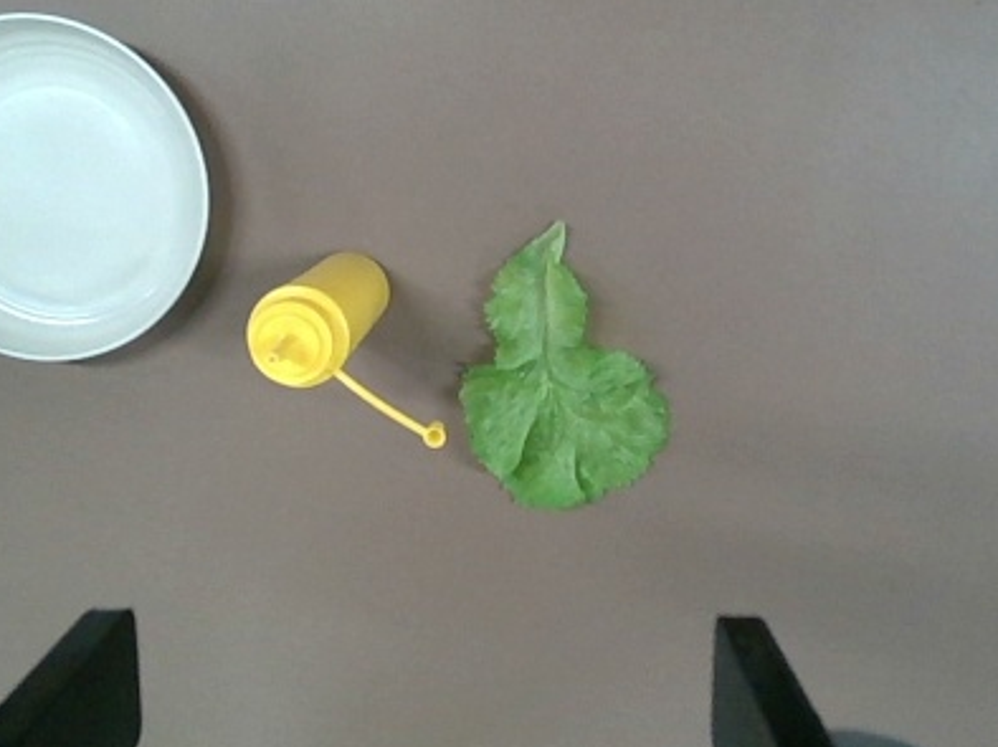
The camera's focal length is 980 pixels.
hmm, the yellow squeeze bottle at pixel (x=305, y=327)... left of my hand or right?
Left.
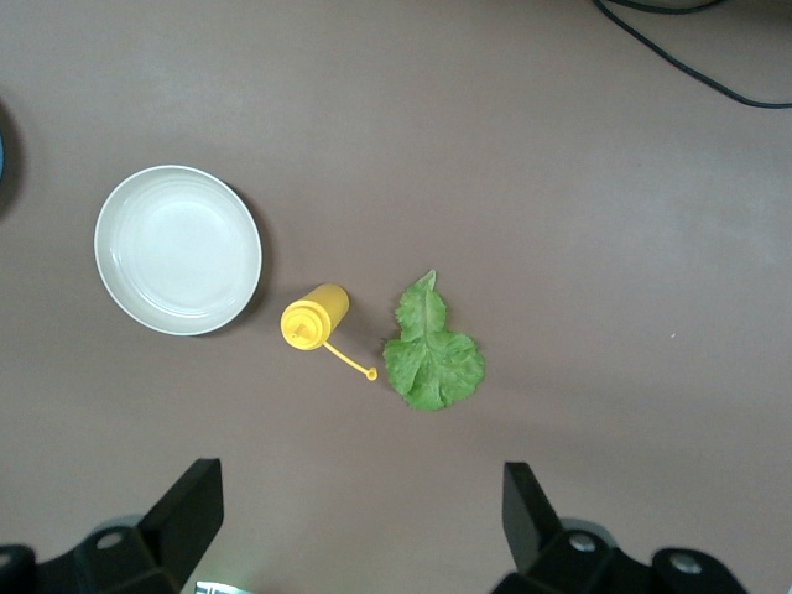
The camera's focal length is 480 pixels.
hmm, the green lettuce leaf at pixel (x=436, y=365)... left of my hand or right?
Right.
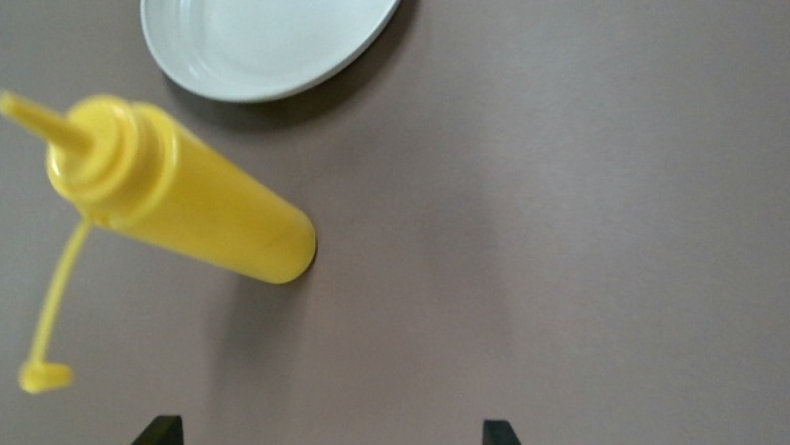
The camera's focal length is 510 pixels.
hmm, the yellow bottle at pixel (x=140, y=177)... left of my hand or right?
Left.
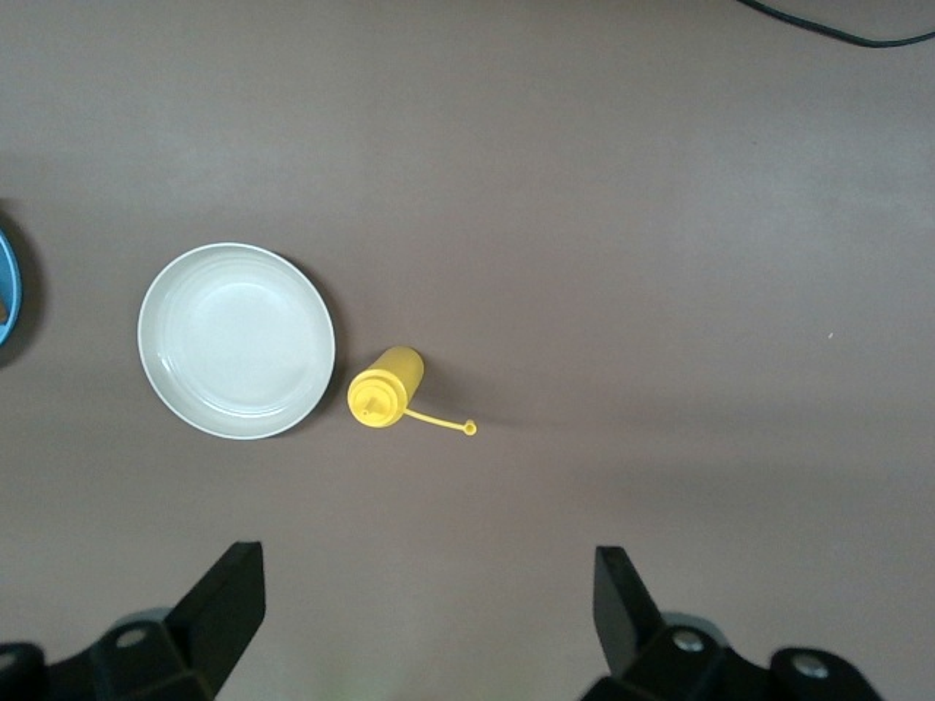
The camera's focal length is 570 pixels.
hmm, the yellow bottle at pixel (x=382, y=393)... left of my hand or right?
Left.
